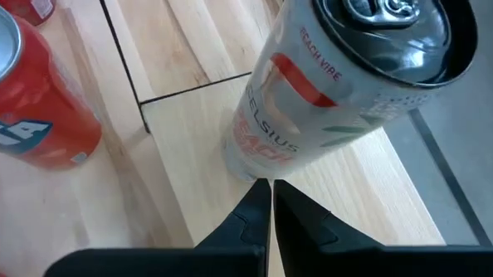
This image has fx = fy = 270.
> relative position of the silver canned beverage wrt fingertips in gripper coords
Right: 2.4cm, then up: 5.2cm, then back: 0.6cm
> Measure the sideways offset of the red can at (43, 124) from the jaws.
Left: 12.8cm
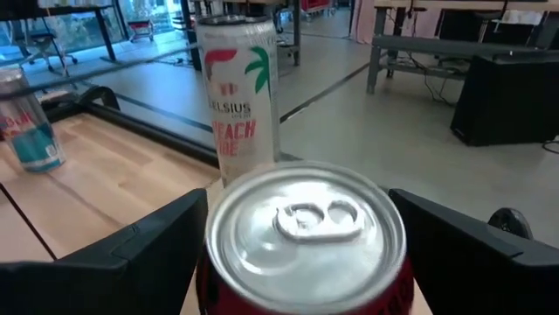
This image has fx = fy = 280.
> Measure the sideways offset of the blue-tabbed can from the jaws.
Left: 34.2cm
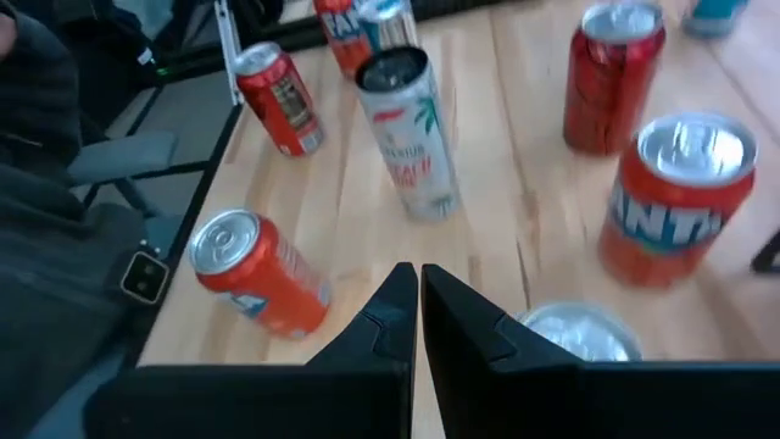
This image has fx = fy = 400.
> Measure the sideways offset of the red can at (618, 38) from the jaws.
Right: 15.5cm
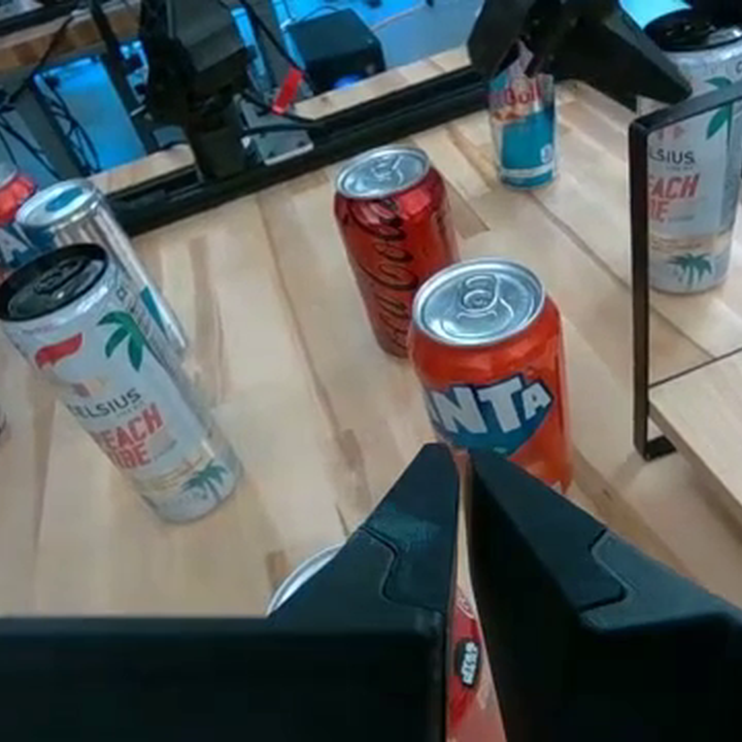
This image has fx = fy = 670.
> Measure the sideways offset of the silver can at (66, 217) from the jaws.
Left: 22.0cm
